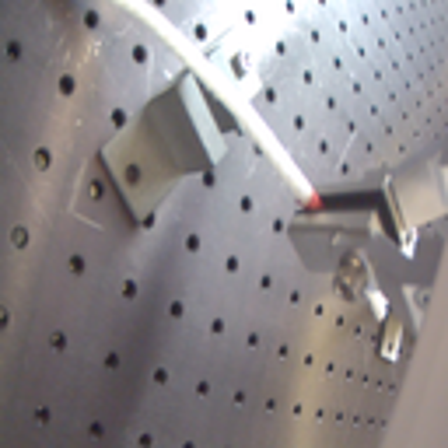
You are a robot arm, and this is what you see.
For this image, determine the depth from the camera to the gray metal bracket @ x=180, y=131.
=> approximately 14.3 centimeters
